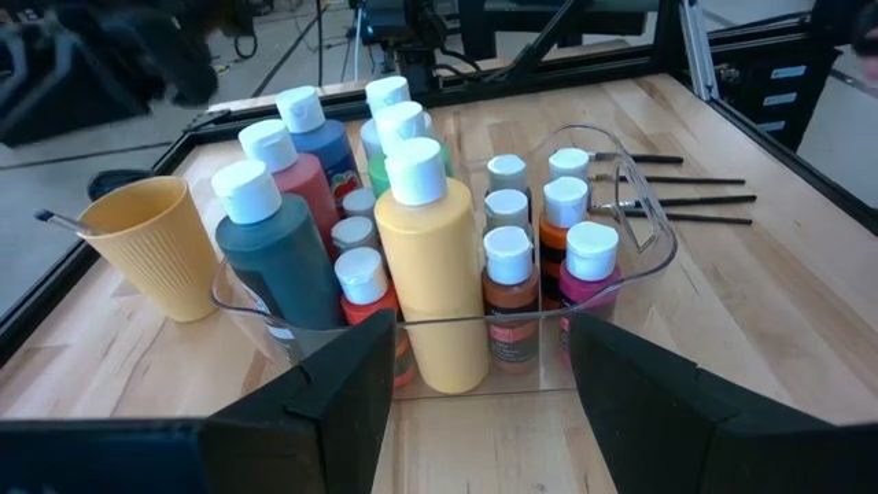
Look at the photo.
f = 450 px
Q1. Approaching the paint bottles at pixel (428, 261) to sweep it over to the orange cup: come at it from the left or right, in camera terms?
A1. right

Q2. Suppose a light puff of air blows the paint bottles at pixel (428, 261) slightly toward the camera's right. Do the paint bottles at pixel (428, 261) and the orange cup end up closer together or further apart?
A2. further apart

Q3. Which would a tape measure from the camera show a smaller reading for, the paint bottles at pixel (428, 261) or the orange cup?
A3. the paint bottles

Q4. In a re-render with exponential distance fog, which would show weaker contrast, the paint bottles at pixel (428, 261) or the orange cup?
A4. the orange cup

